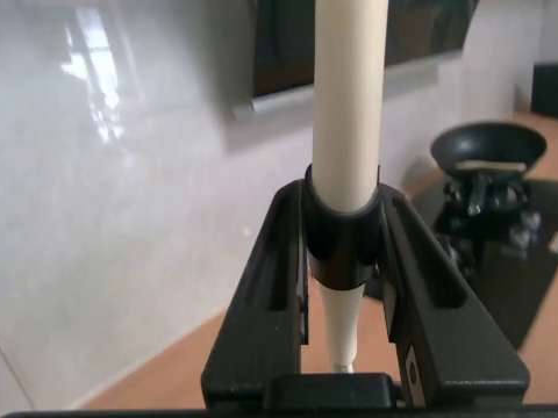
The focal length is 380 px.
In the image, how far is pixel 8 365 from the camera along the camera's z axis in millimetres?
568

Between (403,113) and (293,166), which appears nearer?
(293,166)

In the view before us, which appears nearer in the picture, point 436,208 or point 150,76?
point 150,76

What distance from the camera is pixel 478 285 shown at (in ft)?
2.248

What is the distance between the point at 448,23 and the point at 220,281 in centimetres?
91.1

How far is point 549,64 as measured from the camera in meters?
1.571

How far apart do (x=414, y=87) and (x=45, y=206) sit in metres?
1.006

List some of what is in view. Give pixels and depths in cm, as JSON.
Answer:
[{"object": "dark pan", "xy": [487, 146], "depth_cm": 109.0}]

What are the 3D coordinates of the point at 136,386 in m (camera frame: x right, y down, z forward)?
(-0.227, 0.285, 0.615)

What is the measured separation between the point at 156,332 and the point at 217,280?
0.501 ft

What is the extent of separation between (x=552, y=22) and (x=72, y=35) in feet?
6.112

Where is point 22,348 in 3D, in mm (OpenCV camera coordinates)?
(-375, 206, 575)

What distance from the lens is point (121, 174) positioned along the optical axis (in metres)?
0.621

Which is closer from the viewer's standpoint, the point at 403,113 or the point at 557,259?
the point at 557,259

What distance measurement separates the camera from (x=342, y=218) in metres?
0.098

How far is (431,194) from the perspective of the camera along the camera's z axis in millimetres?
1073

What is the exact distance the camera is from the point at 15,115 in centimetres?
51.8

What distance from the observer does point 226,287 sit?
810 millimetres
